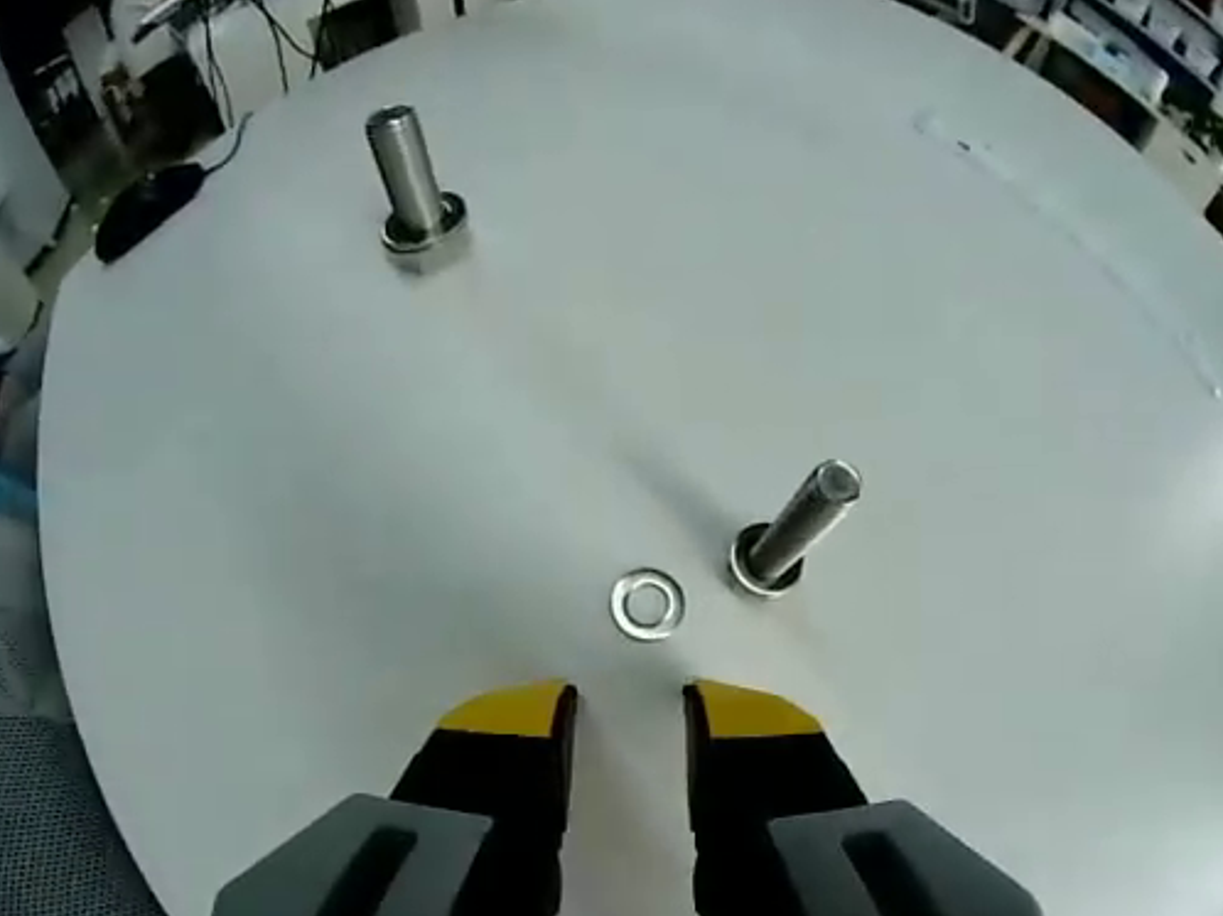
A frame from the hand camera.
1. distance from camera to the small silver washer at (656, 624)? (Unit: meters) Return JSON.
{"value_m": 0.130}
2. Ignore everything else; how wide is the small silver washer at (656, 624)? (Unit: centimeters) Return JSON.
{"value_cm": 1.9}
